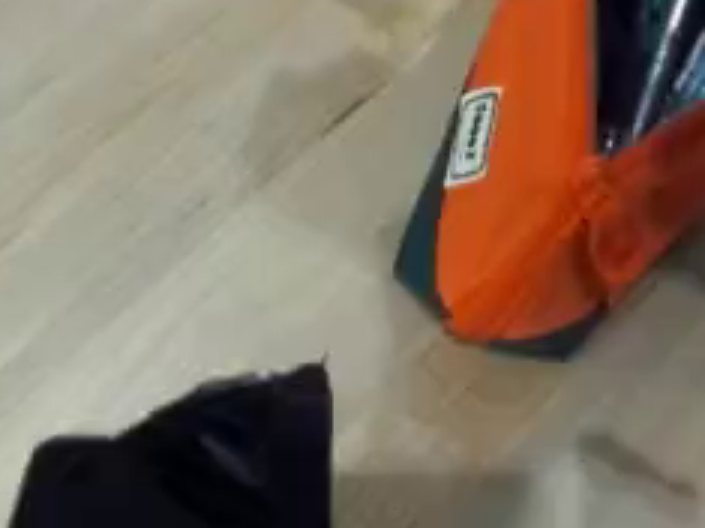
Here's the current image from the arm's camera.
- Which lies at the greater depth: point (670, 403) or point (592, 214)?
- Point (670, 403)
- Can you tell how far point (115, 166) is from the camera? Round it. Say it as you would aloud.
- Forty-three centimetres
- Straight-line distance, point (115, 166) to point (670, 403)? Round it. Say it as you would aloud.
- Twenty-four centimetres
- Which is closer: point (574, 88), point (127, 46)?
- Point (574, 88)
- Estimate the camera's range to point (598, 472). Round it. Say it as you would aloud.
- Forty-one centimetres
